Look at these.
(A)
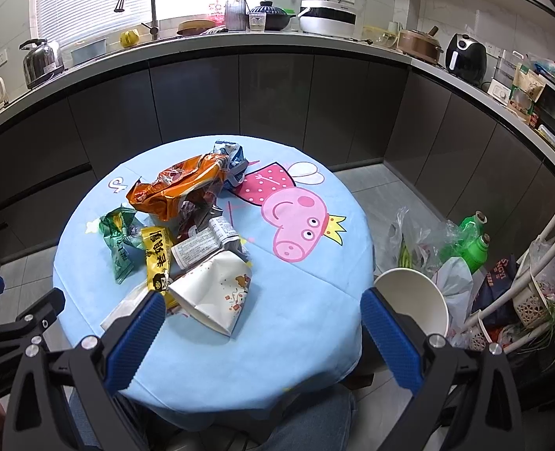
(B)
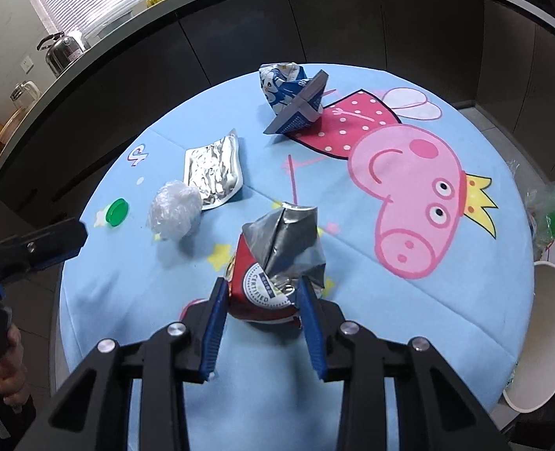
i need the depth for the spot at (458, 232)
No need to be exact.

roughly 143 mm

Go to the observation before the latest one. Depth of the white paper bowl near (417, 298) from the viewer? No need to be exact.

roughly 464 mm

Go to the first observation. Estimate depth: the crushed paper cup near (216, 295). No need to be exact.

roughly 253 mm

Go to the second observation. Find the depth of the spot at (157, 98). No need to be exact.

roughly 668 mm

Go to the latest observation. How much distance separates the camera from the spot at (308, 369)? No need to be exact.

roughly 129 mm

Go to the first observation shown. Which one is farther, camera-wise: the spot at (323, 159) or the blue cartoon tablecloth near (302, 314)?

the spot at (323, 159)

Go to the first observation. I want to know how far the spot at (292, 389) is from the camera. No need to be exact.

roughly 224 mm

